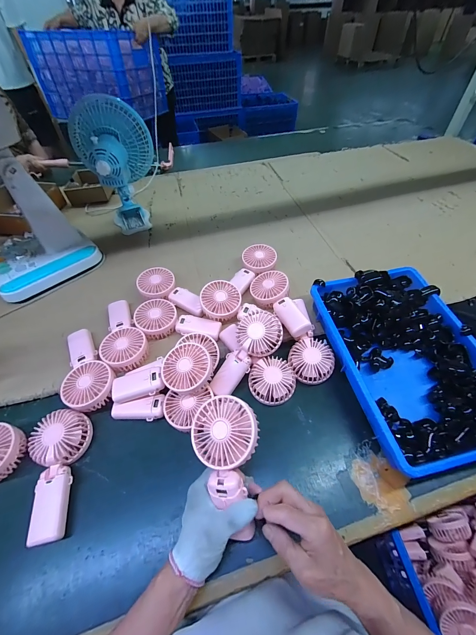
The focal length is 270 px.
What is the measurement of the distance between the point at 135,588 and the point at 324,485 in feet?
0.977

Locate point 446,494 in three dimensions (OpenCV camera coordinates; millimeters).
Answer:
(315, 268, 402)

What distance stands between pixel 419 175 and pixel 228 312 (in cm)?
95.1

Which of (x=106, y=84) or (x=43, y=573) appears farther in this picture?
(x=106, y=84)

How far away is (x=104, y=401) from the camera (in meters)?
0.492

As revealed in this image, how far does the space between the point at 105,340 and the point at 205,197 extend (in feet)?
2.093

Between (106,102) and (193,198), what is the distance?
1.120 feet

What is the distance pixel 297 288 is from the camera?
661mm

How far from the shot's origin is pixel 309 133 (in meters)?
1.445

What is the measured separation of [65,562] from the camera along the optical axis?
371 mm

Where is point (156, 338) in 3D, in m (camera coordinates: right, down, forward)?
(-0.177, 0.045, 0.573)

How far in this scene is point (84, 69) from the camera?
143.0 centimetres

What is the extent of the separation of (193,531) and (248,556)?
0.111m

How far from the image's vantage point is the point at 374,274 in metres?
0.551

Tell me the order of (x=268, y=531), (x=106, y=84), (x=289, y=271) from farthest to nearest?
(x=106, y=84) > (x=289, y=271) > (x=268, y=531)

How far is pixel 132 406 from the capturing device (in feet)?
1.578

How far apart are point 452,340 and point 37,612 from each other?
758 mm

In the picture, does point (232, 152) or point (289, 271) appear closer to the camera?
point (289, 271)

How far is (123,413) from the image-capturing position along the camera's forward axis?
47.8cm

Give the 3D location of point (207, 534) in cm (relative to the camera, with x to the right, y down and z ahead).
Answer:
(-3.6, 25.6, 31.4)

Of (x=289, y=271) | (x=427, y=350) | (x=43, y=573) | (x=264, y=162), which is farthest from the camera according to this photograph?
(x=264, y=162)

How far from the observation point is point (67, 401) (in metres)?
0.457

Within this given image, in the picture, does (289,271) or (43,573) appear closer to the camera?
(43,573)
